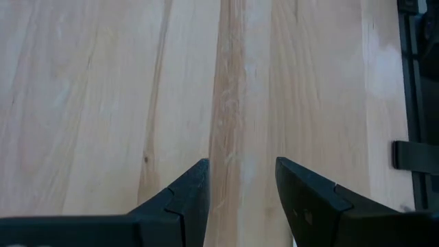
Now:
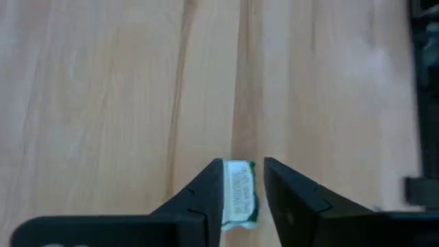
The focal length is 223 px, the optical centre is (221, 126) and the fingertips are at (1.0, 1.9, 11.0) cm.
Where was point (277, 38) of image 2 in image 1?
[259, 4]
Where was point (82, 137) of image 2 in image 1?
[68, 92]
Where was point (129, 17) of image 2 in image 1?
out of view
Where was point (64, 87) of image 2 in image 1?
[52, 46]
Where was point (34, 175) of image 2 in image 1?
[21, 124]
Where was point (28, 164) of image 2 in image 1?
[16, 113]
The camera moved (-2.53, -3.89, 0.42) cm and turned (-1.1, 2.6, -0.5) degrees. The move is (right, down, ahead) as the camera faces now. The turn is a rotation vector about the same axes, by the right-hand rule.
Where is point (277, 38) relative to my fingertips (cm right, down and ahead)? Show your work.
Same point in image 1: (259, 4)
Lens distortion: small
Corrected for the turn = (259, 4) rotated by (1.1, -2.6, 0.5) degrees = (250, 0)
Shift in y = 0 - 38 = -38 px
Pixels from centre = 0 - 126 = -126 px
Depth = (focal length · move down - pixels from centre · move ahead) / shift = (223 · (-3.89) - (-126) · 0.42) / (-38) = (-867.47 - (-52.92)) / (-38) = -814.55 / (-38) = 21.4 cm
Right of the camera = (x - centre x) · depth / focal length = (277 - 221) · 21.4 / 223 = 5.4 cm
Down from the camera = (y - centre y) · depth / focal length = (38 - 126) · 21.4 / 223 = -8.4 cm
Offset = (right, down, depth) - fingertips = (5.4, -8.4, 21.4) - (1.0, 1.9, 11.0) = (4.4, -10.3, 10.4) cm
Between the fingers? no
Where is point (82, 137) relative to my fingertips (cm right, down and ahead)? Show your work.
Same point in image 1: (68, 92)
Lens distortion: small
Corrected for the turn = (68, 92) rotated by (1.1, -2.6, 0.5) degrees = (52, 85)
Shift in y = 85 - 137 = -52 px
Pixels from centre = 85 - 126 = -41 px
Depth = (focal length · move down - pixels from centre · move ahead) / shift = (223 · (-3.89) - (-41) · 0.42) / (-52) = (-867.47 - (-17.22)) / (-52) = -850.25 / (-52) = 16.4 cm
Right of the camera = (x - centre x) · depth / focal length = (82 - 221) · 16.4 / 223 = -10.2 cm
Down from the camera = (y - centre y) · depth / focal length = (137 - 126) · 16.4 / 223 = 0.8 cm
Offset = (right, down, depth) - fingertips = (-10.2, 0.8, 16.4) - (1.0, 1.9, 11.0) = (-11.2, -1.1, 5.4) cm
Between the fingers? no
